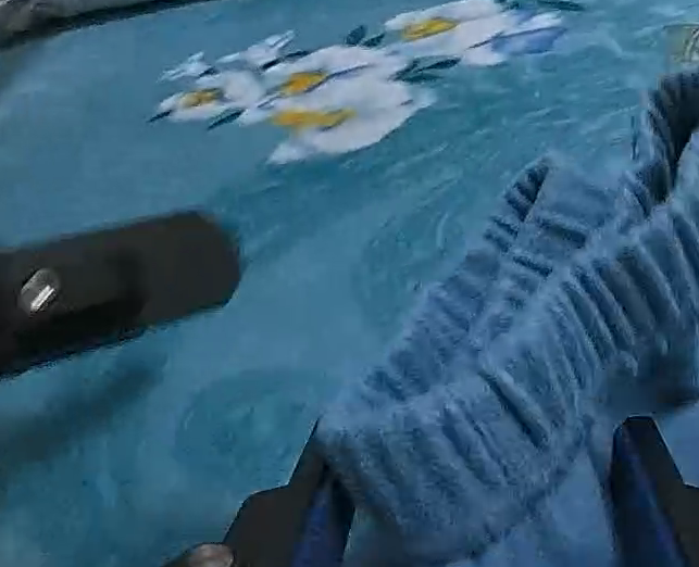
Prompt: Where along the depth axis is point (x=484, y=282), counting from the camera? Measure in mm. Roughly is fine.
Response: 133 mm

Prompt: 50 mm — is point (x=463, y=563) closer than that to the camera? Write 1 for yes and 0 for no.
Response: 0

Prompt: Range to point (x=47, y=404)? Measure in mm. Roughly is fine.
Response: 229 mm

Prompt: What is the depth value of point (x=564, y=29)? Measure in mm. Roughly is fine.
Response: 309 mm

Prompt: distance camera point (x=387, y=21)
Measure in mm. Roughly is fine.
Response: 364 mm

